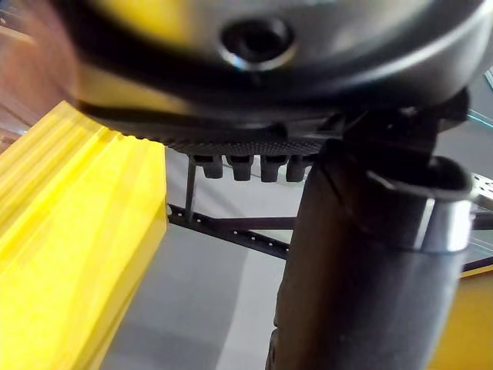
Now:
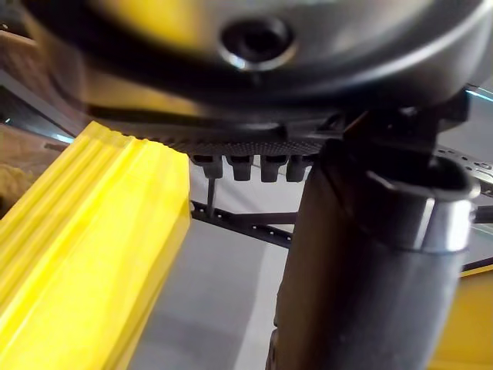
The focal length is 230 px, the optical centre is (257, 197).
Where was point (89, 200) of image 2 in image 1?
[42, 196]
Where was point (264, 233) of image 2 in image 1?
[245, 238]
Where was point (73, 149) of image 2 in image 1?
[28, 139]
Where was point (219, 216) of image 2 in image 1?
[199, 220]
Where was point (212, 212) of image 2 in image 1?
[191, 216]
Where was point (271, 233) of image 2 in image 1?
[252, 238]
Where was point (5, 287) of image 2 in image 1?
out of view
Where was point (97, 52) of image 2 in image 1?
on the gripper
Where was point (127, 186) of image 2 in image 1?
[92, 183]
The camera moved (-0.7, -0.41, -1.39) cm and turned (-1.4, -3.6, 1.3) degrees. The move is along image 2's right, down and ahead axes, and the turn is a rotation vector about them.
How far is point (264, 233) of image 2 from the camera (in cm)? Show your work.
Match in image 1: (245, 238)
Lens distortion: small
Corrected for the turn = (245, 238) rotated by (1.4, 3.6, -1.3) degrees = (260, 232)
Parallax in x = 260 − 264 = -4 px, too small to triangulate
Depth by eye ≈ 69.5 cm
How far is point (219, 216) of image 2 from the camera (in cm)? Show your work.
Match in image 1: (199, 220)
Lens distortion: small
Corrected for the turn = (199, 220) rotated by (1.4, 3.6, -1.3) degrees = (215, 215)
Parallax in x = 215 − 219 = -4 px, too small to triangulate
Depth by eye ≈ 69.4 cm
